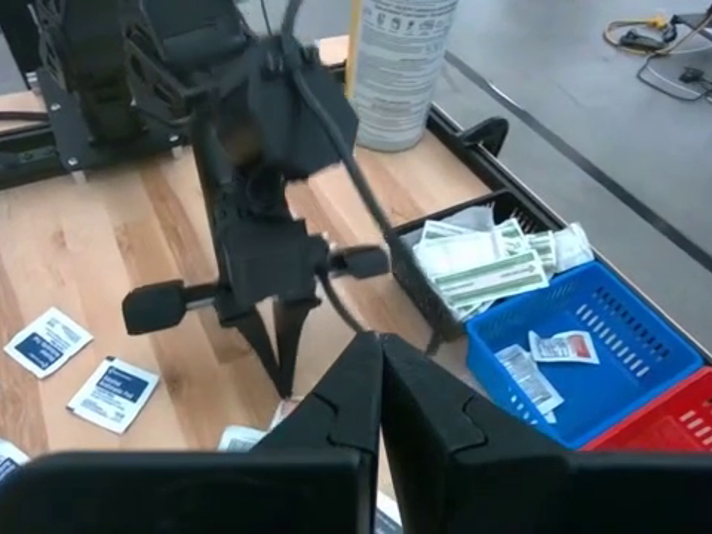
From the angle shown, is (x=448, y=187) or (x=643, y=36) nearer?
(x=448, y=187)

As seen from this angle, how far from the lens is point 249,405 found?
0.37 metres

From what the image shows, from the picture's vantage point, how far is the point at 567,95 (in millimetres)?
2500

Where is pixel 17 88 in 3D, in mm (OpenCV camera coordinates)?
(-1479, -780, 2019)

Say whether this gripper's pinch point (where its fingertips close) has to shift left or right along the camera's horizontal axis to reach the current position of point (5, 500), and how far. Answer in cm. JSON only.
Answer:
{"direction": "left", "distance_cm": 3.2}

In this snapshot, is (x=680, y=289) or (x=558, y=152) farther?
(x=558, y=152)

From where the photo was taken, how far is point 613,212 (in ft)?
6.38

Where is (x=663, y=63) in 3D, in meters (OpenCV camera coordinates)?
(1.748, -1.161, 2.819)

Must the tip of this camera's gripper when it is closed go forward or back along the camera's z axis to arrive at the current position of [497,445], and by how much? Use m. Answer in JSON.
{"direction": "back", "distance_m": 0.049}

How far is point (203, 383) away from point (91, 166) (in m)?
0.28

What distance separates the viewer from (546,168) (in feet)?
6.85

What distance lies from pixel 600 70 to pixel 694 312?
1.63 metres

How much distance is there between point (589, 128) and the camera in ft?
7.64

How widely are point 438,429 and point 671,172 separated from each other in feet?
8.34

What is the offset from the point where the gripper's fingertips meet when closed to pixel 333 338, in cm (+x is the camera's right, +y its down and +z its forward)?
(-2.5, 4.3, 30.9)

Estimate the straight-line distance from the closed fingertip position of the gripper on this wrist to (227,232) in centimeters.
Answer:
20.7

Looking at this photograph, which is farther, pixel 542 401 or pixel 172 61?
pixel 542 401

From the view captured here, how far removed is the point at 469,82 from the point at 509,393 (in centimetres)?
239.8

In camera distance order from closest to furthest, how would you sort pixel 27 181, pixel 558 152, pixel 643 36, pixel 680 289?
pixel 27 181
pixel 680 289
pixel 558 152
pixel 643 36

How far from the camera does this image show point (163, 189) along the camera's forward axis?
51.0 cm

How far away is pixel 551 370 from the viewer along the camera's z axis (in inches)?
16.53

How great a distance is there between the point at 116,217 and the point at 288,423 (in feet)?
1.57

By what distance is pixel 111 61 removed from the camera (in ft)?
1.43

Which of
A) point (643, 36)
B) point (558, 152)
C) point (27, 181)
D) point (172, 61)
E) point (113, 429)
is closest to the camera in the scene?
point (172, 61)

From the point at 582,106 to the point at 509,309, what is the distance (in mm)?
2434

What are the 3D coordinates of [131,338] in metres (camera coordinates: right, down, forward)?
(-0.188, 0.060, 0.393)

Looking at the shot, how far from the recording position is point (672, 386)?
14.21 inches
